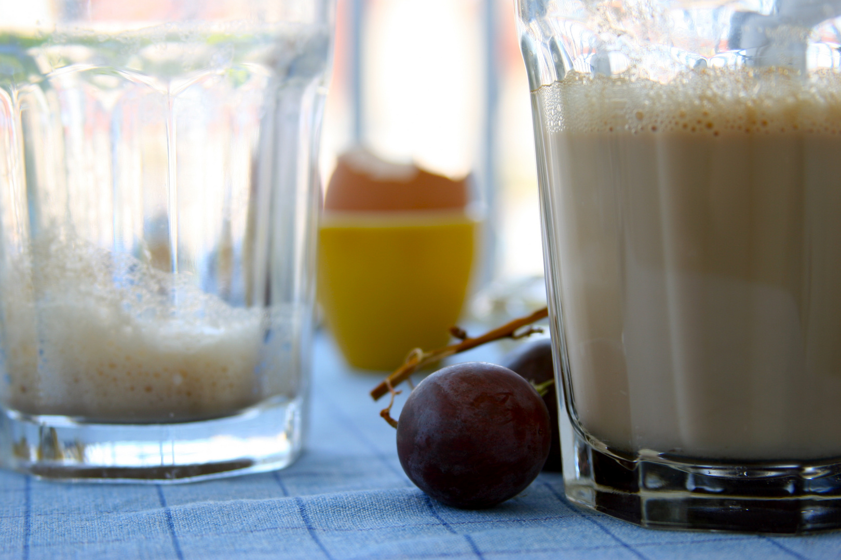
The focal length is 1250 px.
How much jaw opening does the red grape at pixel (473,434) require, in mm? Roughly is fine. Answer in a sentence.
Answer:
The width of the red grape at pixel (473,434) is 21 millimetres.
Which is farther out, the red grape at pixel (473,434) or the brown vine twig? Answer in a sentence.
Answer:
Ranking the red grape at pixel (473,434) and the brown vine twig by depth, the farther comes out as the brown vine twig.
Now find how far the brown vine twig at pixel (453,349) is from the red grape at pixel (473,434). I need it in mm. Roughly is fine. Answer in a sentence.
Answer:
As the crow flies, the red grape at pixel (473,434) to the brown vine twig at pixel (453,349) is 29 millimetres.
